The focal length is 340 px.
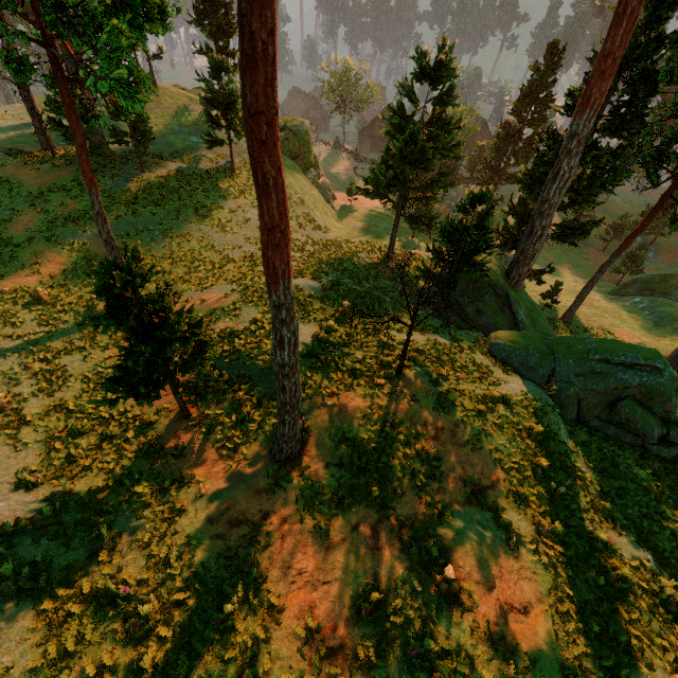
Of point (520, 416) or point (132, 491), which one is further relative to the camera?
point (520, 416)

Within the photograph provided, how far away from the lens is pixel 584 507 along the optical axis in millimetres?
10555

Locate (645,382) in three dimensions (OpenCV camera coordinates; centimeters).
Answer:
(1375, 197, 1520)

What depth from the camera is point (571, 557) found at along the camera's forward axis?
8.73 metres

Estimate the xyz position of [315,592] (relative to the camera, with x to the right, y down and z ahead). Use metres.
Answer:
(-0.53, 5.69, 7.60)

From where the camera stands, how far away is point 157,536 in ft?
26.3

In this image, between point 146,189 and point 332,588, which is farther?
point 146,189

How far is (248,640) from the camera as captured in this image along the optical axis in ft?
22.1

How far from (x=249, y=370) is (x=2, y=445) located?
792 centimetres

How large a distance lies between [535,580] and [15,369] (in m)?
19.3

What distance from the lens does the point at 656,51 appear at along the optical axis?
19938 mm

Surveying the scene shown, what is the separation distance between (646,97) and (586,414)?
70.1 feet

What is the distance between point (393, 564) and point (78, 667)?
6.23m

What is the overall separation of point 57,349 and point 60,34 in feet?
38.7

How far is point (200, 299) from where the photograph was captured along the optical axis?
1823 cm

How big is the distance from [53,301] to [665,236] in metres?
74.5

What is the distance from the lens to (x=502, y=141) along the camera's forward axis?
50.7m

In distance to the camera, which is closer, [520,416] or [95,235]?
[520,416]

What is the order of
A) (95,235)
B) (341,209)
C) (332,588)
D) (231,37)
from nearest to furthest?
(332,588) < (95,235) < (231,37) < (341,209)

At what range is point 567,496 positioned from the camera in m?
10.5

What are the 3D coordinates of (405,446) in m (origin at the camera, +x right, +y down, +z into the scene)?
(2.07, 3.37, 10.62)

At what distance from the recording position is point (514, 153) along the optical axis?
50281 millimetres

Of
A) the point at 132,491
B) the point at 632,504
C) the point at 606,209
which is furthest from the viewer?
the point at 606,209
